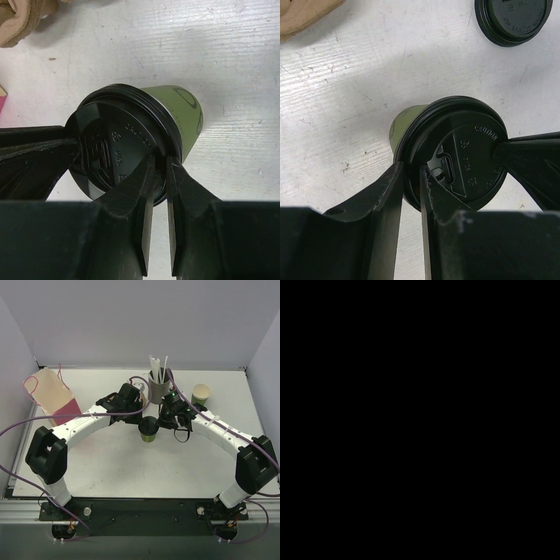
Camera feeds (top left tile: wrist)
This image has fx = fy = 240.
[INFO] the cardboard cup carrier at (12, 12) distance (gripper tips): 27.6 cm.
